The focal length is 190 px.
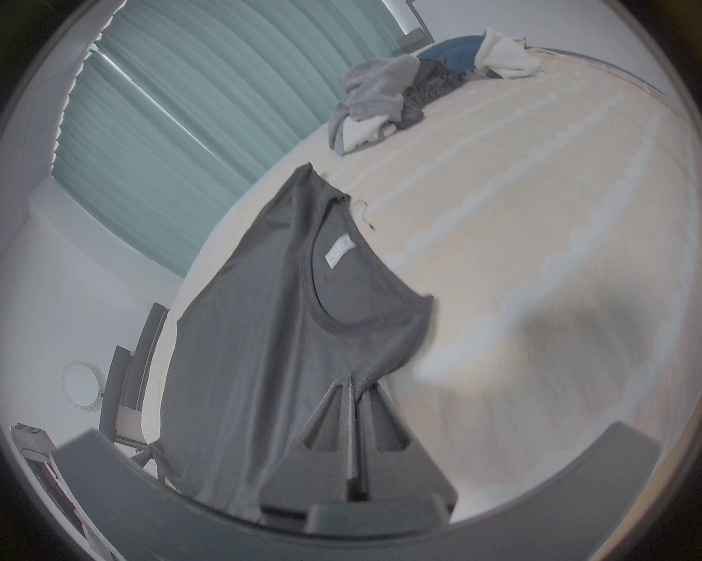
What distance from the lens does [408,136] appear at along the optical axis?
23.4 centimetres

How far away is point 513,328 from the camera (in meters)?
0.075

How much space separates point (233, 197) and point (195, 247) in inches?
33.86

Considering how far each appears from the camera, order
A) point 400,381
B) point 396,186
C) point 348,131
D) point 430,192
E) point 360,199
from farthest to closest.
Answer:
point 348,131 > point 360,199 > point 396,186 > point 430,192 > point 400,381

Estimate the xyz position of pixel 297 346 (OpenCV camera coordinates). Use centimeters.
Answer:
(-4.1, 5.2, 14.1)

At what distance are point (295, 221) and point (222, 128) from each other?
5.240 ft

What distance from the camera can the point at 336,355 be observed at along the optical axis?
0.120 metres

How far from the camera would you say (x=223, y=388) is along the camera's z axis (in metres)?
0.176

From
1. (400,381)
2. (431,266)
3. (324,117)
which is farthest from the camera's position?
(324,117)

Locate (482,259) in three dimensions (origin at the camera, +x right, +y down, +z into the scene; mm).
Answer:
(81, -13, 102)

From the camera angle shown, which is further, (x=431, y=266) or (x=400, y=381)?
(x=431, y=266)

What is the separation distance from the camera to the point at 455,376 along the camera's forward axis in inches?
3.23

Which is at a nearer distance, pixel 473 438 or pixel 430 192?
pixel 473 438

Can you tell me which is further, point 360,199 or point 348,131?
point 348,131

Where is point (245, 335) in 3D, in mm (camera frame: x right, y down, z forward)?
(-122, 64, 199)

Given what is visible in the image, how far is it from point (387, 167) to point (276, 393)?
268mm

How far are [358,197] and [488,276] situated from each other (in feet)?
0.555

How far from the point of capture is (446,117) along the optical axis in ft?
0.688

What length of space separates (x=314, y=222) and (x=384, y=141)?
0.191m

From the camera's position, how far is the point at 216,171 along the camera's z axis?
124.8 centimetres

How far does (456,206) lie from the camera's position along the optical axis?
0.131 metres

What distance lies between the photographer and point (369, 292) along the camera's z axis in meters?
0.134

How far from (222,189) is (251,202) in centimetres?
109.9
